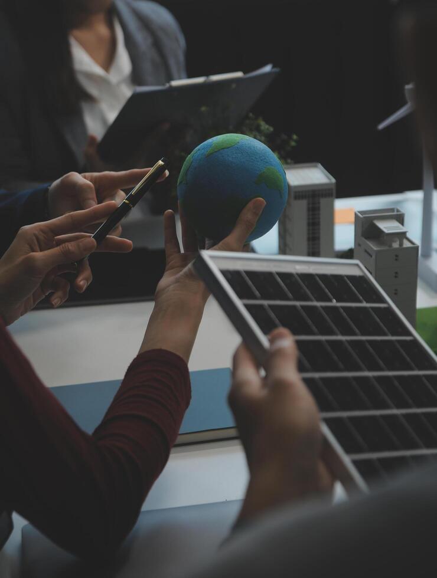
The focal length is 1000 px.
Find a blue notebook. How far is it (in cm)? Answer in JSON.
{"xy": [196, 417], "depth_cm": 105.2}
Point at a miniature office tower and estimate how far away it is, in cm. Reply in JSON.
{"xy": [389, 255], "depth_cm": 111.7}
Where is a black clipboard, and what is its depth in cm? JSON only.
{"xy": [183, 107], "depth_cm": 145.8}
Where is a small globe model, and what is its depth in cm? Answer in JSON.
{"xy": [231, 184], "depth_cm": 96.8}
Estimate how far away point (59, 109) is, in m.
1.76
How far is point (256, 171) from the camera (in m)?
0.97
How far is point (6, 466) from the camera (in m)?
0.79
